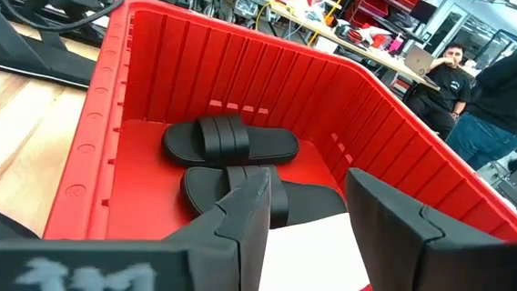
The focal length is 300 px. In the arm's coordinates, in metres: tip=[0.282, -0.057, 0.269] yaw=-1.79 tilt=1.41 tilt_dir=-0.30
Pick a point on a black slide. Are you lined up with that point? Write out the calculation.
Black slide: pixel (214, 142)
Going straight down, the gripper lands: below the picture
Gap right in the picture ≈ -0.023 m
Gap up in the picture ≈ 0.319 m
Picture right, in the arm's axes = (cos(yaw), sin(yaw)) = (cos(-1.79), sin(-1.79)) = (-0.217, -0.976)
Picture up, in the arm's axes = (-sin(yaw), cos(yaw)) = (0.976, -0.217)
Move = gap right × picture right + gap up × picture up = -0.023 × (-0.217, -0.976) + 0.319 × (0.976, -0.217) = (0.316, -0.047) m
New position = tip + move = (0.282, -0.057) + (0.316, -0.047) = (0.598, -0.104) m
Distance to move = √(0.316² + (-0.047)²) = 0.319 m
Lined up (within 0.02 m)? 0.319 ≥ 0.02, so no
